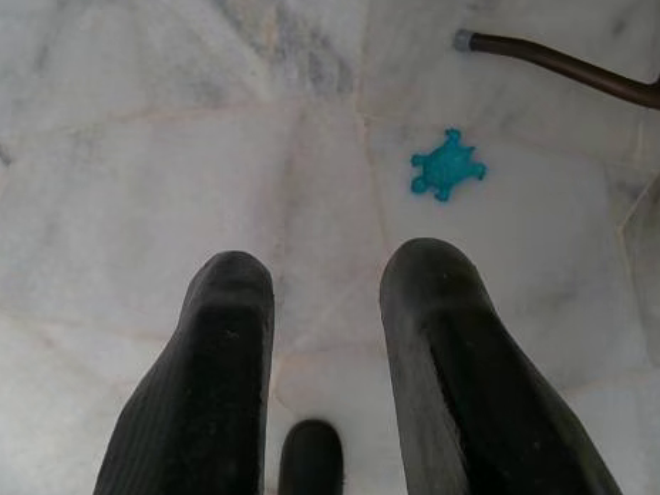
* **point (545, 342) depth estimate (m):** 0.71
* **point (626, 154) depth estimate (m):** 0.77
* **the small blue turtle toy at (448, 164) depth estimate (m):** 0.71
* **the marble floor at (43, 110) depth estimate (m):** 0.66
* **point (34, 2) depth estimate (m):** 0.68
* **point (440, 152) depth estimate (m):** 0.71
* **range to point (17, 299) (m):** 0.64
